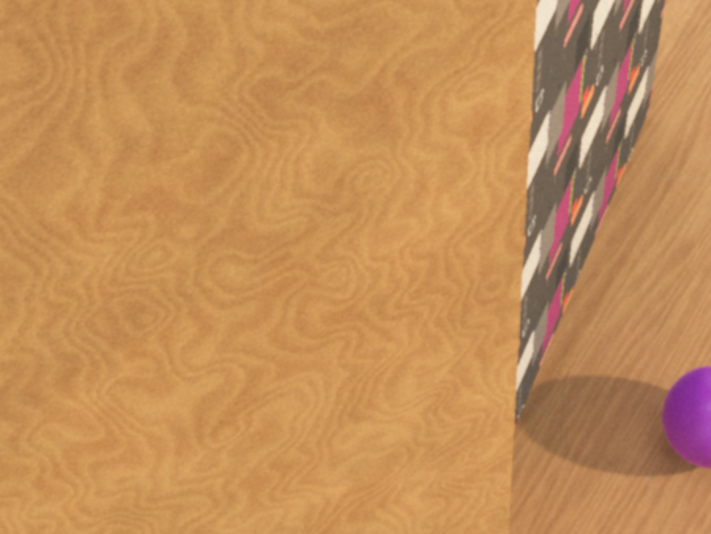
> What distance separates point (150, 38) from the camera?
23 cm.
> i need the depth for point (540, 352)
67 cm.
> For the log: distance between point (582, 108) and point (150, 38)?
36 cm.
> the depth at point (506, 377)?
37 cm.
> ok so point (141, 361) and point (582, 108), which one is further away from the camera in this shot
Point (582, 108).
